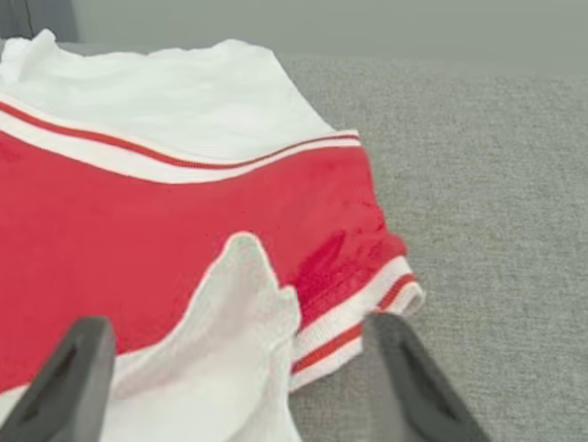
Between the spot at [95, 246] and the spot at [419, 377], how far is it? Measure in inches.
6.3 inches

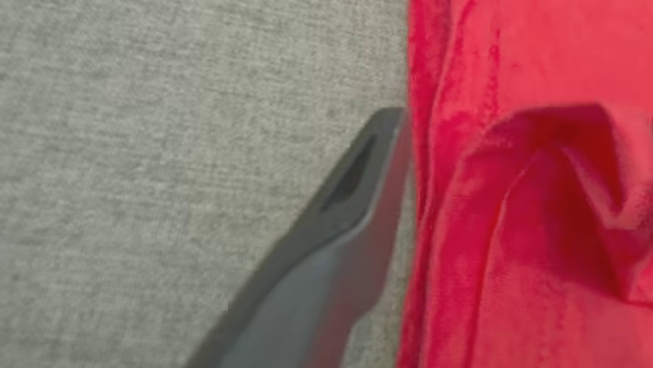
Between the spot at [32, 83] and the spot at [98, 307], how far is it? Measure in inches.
1.7 inches

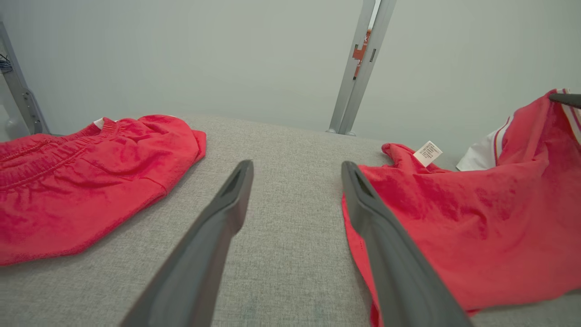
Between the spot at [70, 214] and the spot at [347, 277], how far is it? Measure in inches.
9.4 inches

